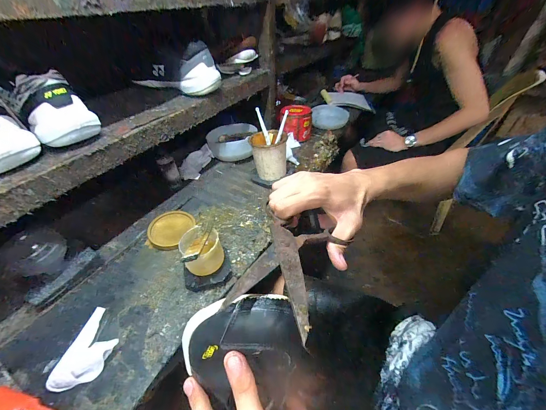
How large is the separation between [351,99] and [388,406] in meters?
1.165

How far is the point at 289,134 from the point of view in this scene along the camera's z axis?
0.784 meters

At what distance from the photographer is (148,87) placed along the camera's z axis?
0.575 m

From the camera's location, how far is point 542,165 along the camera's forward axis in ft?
0.845

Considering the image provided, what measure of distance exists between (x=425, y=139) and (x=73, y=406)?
1177 mm

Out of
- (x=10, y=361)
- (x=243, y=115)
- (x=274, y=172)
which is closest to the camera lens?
(x=10, y=361)

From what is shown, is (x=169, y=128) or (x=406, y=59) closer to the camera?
(x=169, y=128)

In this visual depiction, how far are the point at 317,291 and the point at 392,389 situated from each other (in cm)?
22.7

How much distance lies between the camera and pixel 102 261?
456 millimetres

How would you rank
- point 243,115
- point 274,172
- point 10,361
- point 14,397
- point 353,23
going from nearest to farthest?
point 14,397 < point 10,361 < point 274,172 < point 243,115 < point 353,23

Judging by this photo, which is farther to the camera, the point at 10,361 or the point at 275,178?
the point at 275,178

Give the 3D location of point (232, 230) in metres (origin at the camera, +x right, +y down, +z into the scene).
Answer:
(-0.088, 0.055, 0.519)

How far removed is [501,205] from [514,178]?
0.041 meters

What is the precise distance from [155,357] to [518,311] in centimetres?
41.7

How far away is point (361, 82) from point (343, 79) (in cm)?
13.1

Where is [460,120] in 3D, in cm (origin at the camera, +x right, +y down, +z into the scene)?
(69.6, -31.2, 88.7)

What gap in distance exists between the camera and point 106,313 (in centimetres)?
39.0

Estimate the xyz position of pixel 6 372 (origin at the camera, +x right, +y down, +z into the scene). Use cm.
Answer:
(-37.3, 23.4, 33.4)

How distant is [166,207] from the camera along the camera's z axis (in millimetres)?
561

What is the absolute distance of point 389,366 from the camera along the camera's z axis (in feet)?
1.296

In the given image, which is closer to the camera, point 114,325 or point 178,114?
point 114,325

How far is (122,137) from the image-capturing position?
40.2 cm

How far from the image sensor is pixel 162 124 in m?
0.456
